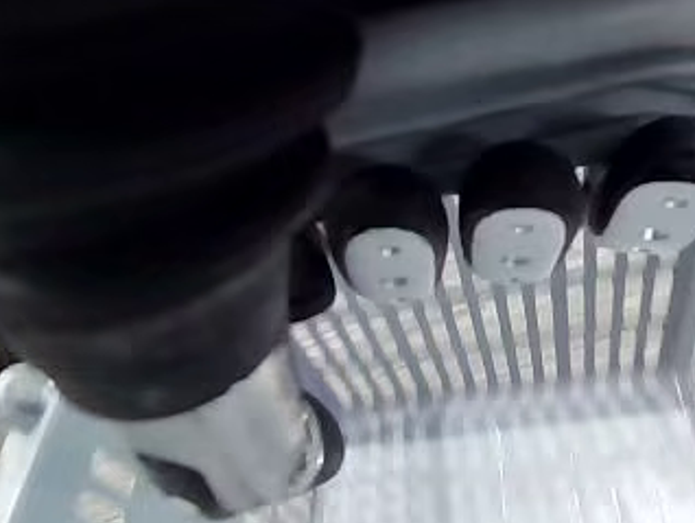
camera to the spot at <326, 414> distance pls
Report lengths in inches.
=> 4.6
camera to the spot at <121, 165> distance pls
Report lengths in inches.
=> 2.1
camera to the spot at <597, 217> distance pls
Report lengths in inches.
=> 3.6
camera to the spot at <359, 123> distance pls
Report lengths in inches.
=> 3.3
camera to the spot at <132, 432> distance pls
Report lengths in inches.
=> 3.0
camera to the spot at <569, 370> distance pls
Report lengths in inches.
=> 13.6
